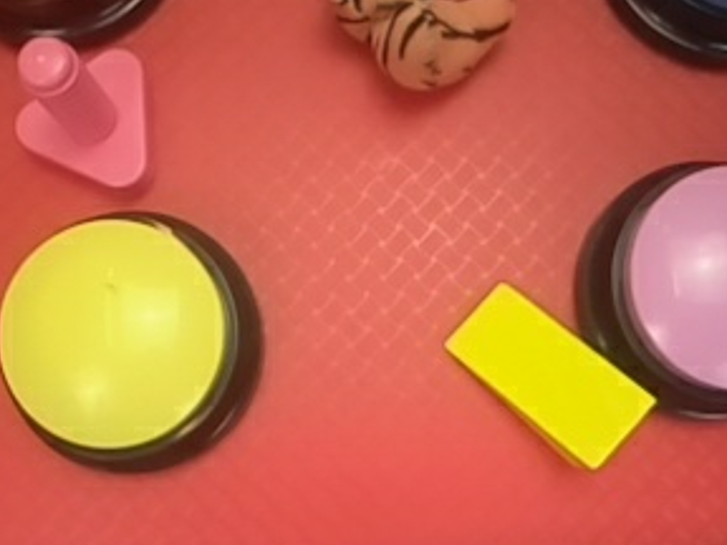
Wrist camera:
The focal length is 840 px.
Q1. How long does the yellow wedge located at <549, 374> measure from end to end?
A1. 0.065 meters.

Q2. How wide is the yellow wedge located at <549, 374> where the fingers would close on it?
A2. 0.031 meters.

